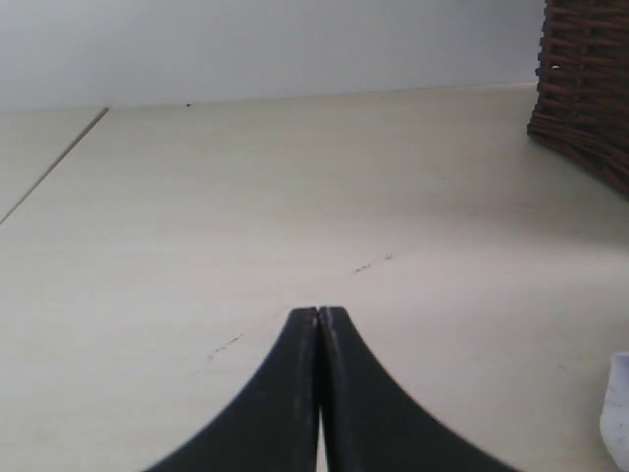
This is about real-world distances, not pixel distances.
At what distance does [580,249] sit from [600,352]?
98 mm

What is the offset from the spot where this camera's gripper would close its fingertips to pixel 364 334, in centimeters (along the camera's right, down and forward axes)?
(3.2, 4.8, 20.1)

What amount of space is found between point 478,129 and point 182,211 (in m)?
0.33

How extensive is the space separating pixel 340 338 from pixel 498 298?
271 mm

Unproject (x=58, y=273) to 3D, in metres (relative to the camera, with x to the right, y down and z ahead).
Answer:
(-0.205, 0.048, 0.393)

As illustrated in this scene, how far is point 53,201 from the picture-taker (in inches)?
18.98

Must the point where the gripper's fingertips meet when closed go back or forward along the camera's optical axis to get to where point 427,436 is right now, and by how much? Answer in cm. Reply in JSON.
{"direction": "back", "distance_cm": 5.4}

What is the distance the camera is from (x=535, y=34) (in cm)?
59.7

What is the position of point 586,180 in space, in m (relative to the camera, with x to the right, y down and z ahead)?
(0.247, -0.031, 0.442)

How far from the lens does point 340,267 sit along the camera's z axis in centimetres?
37.4

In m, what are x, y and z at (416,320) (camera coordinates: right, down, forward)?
(0.070, 0.071, 0.327)

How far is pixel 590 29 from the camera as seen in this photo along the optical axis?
400 mm

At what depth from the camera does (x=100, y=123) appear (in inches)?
24.71

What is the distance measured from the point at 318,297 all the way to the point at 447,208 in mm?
151

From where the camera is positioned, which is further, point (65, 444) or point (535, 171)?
point (535, 171)

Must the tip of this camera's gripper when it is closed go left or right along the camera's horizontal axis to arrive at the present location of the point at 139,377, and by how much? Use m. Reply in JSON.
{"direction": "left", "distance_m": 0.111}

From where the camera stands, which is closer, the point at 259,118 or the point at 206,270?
the point at 206,270

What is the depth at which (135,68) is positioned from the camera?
0.64 meters

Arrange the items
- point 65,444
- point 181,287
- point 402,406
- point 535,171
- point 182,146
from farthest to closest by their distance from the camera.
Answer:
point 182,146 → point 535,171 → point 181,287 → point 65,444 → point 402,406

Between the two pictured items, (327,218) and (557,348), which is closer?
(557,348)

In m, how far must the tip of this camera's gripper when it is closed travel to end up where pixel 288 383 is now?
0.04

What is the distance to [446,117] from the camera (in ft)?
1.88

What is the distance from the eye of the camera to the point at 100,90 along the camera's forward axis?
2.150 feet

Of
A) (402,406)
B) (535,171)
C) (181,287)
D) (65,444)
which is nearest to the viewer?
(402,406)

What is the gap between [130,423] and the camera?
28.2 cm

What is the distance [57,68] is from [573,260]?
63.6 cm

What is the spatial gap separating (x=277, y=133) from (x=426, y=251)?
0.26 meters
